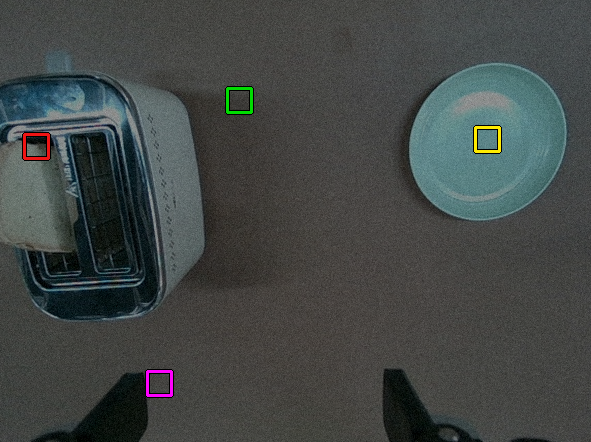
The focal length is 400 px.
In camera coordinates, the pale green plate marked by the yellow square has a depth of 53 centimeters.
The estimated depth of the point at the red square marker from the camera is 38 centimeters.
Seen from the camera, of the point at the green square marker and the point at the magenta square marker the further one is the point at the magenta square marker.
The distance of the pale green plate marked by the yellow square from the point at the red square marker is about 53 centimeters.
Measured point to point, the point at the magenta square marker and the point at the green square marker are 46 centimeters apart.
